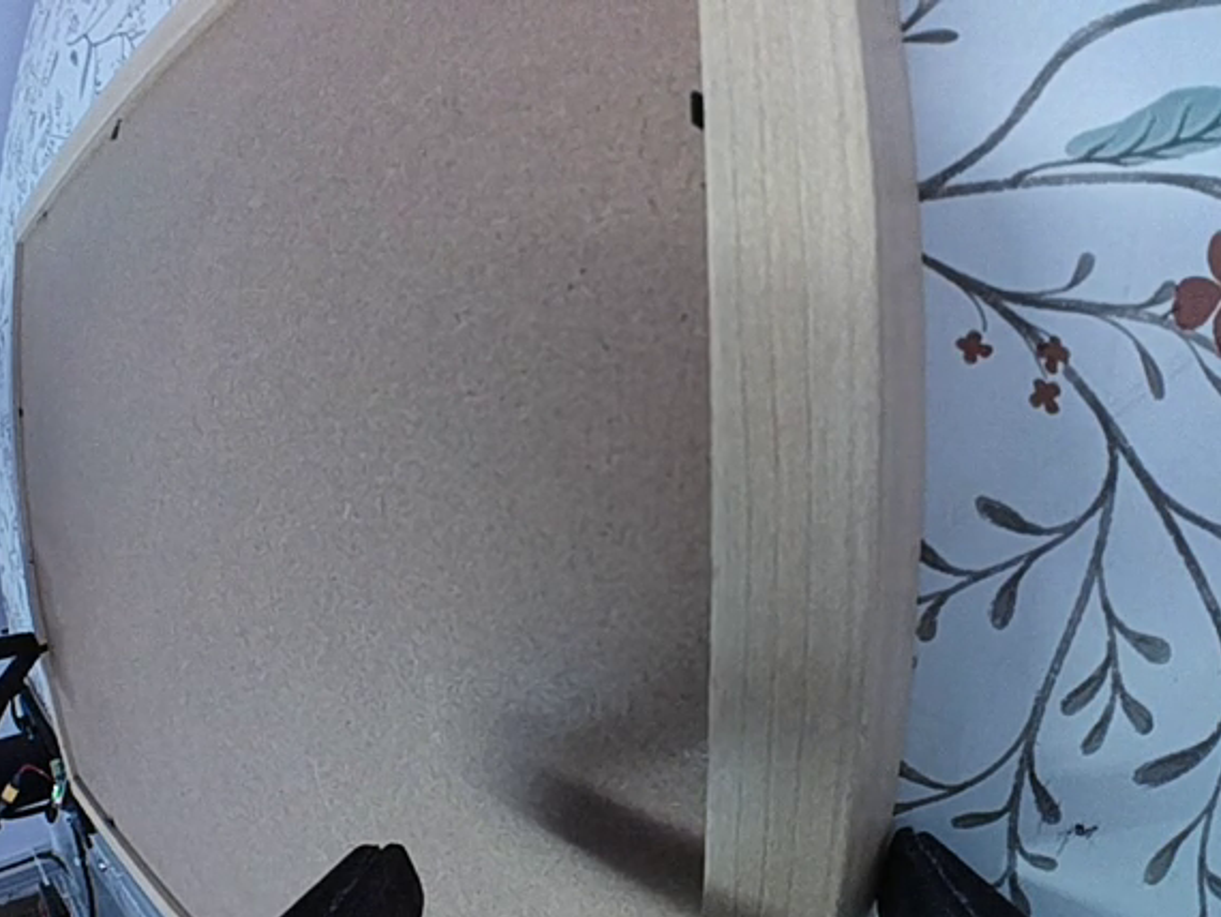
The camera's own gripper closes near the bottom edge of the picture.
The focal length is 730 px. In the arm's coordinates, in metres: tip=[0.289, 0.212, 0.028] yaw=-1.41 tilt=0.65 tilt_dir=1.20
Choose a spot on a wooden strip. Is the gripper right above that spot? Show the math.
Wooden strip: pixel (817, 337)
Where the gripper would land: (680, 851)
Gap right in the image ~ 0.023 m
Gap up in the image ~ 0.071 m
Image right, in the arm's axes = (cos(yaw), sin(yaw)) = (cos(-1.41), sin(-1.41)) = (0.160, -0.987)
Image up, in the arm's axes = (-sin(yaw), cos(yaw)) = (0.987, 0.160)
Move = gap right * image right + gap up * image up = 0.023 * (0.160, -0.987) + 0.071 * (0.987, 0.160) = (0.074, -0.011) m
Goal = tip + move = (0.289, 0.212) + (0.074, -0.011) = (0.363, 0.201) m
Length of the move = sqrt(0.074**2 + (-0.011)**2) = 0.075 m
Lined up (within 0.02 m)? 0.075 >= 0.02, so no
